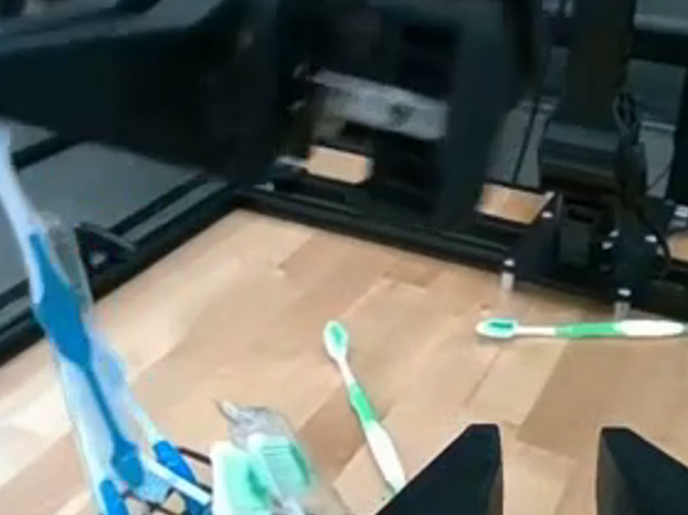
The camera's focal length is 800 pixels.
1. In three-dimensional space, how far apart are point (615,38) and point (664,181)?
58.2 cm
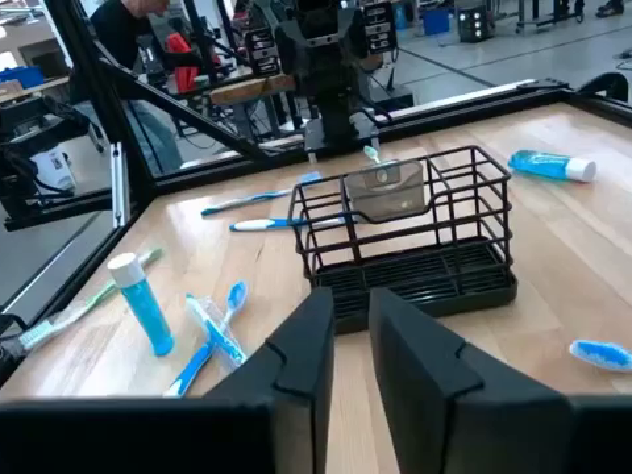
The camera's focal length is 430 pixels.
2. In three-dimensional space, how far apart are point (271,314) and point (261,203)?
26.6 cm
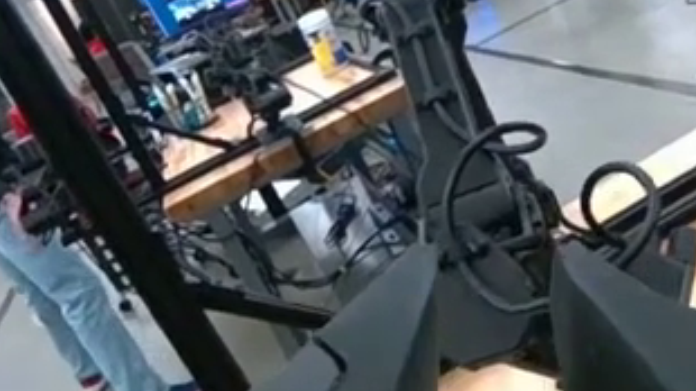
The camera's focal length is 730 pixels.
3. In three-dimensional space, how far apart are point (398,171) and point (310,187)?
84.6 cm
